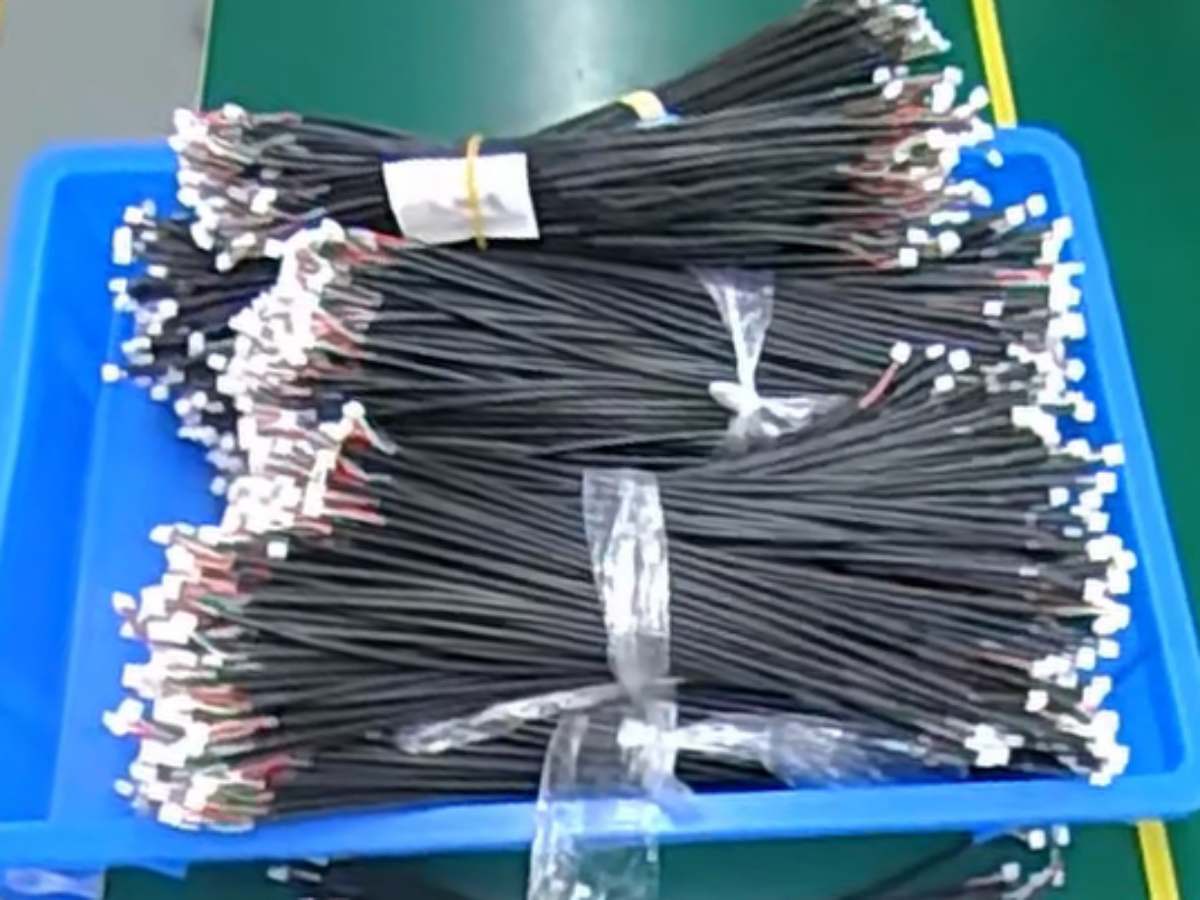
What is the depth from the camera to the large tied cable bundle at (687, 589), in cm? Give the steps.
Edge pixels: (124, 614), (1127, 563)
True size across the line of sight ~ 34.3 cm
Size in the image = sqrt((1127 - 124)**2 + (614 - 563)**2) = 1004 px
Focal length ~ 1510 px
Distance from the camera = focal length * true size / size in the image = 1510 * 34.3 / 1004 = 51.6 cm
